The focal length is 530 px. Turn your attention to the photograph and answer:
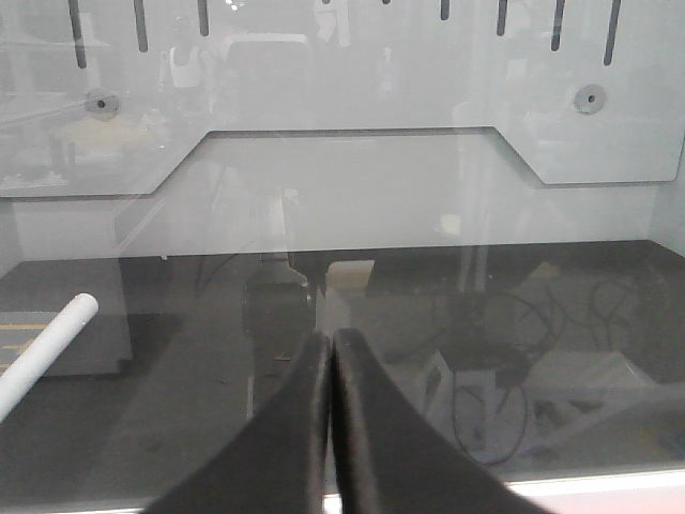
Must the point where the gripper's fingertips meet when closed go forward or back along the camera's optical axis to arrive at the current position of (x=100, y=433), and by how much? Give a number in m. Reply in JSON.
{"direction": "forward", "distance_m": 0.411}

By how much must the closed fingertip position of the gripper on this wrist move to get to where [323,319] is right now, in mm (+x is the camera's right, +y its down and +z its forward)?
(-10, 94, 633)

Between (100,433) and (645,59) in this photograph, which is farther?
(645,59)

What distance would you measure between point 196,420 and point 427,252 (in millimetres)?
580

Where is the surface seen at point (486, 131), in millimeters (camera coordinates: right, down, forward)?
(278, -183, 945)

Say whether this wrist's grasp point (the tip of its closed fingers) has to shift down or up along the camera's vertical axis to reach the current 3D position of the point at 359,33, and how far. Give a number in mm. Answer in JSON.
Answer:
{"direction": "up", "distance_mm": 357}

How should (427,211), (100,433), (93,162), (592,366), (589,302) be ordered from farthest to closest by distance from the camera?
(427,211) > (93,162) > (589,302) > (592,366) > (100,433)

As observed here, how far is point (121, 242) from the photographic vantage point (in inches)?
38.29

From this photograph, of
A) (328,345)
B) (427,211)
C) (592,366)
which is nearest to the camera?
(328,345)

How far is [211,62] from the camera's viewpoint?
859 mm

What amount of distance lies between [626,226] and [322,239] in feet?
1.971

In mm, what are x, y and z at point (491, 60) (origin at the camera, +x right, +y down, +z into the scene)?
(273, -293, 897)

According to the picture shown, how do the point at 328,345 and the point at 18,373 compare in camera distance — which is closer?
the point at 328,345

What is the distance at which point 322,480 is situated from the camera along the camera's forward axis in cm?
6.5

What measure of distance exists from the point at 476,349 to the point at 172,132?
0.595m

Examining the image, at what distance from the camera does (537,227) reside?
102.9cm

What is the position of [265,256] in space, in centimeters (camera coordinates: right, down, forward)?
(-12.2, 4.3, 98.5)

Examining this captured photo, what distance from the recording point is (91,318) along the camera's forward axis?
2.404ft

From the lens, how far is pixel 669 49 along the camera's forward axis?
36.24 inches

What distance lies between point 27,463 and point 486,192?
816mm

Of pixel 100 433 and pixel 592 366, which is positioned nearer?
pixel 100 433

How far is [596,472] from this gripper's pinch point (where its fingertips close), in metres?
0.470

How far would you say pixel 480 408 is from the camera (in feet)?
1.856

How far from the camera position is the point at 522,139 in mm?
948

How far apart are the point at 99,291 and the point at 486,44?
2.475 ft

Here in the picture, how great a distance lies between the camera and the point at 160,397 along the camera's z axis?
58.6 cm

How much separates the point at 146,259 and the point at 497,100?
2.272 feet
